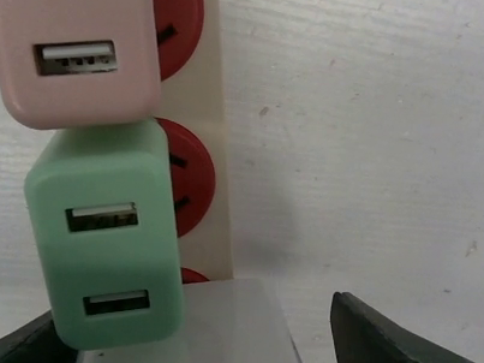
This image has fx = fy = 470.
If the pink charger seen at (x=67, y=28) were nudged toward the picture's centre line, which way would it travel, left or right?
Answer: right
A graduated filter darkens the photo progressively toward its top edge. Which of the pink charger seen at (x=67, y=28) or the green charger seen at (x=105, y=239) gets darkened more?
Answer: the pink charger
